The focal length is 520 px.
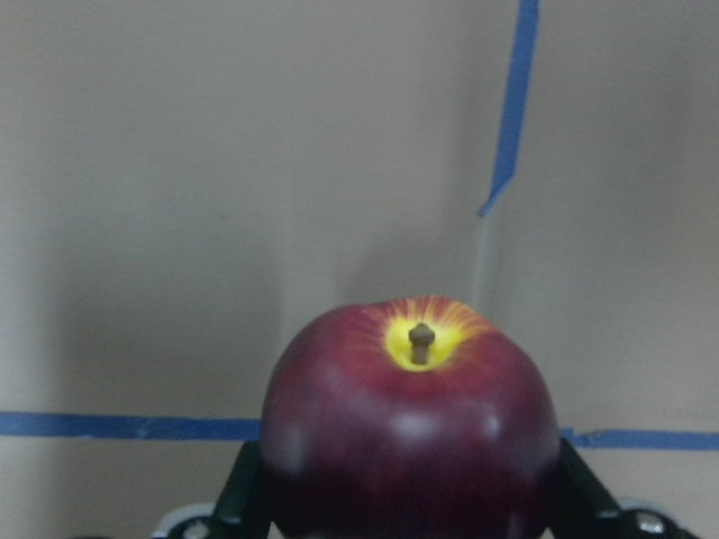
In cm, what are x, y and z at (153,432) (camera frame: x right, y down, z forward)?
(-8.7, 6.7, 21.6)

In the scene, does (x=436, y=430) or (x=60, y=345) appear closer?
(x=436, y=430)

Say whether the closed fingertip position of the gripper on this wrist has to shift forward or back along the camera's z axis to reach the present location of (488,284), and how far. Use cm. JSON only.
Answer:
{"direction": "forward", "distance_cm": 6.9}

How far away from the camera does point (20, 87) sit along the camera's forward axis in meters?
0.192

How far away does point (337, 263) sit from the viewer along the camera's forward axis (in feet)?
0.717

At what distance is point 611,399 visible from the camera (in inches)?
9.73

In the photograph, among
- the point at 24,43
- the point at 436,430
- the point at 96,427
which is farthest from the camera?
the point at 96,427

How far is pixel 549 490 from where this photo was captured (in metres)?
0.136

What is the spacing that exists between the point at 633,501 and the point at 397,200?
18.5cm

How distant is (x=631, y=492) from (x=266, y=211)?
222mm

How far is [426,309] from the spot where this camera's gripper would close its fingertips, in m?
0.046

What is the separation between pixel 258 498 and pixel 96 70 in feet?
0.541

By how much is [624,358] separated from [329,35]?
19.5 centimetres

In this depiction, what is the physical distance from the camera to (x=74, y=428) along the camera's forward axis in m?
0.211

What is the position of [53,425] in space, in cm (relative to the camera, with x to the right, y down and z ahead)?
(-12.5, 6.2, 21.0)

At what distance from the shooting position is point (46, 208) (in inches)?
7.85

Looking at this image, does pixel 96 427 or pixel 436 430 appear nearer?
pixel 436 430

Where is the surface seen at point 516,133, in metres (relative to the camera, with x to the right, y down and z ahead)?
(0.066, -0.059, 0.223)

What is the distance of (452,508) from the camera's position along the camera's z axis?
0.120 meters

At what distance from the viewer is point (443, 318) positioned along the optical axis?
15.7cm

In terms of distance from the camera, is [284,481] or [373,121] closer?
[284,481]

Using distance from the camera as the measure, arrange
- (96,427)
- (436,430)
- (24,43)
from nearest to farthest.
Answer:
(436,430), (24,43), (96,427)

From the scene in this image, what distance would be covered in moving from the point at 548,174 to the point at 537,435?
0.132 m

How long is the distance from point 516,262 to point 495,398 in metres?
0.112

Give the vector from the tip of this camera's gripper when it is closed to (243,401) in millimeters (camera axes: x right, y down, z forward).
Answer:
(-63, -3, 60)

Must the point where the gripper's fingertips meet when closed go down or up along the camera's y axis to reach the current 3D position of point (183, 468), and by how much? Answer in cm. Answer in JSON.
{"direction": "down", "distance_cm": 2.6}

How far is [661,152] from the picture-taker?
0.768 feet
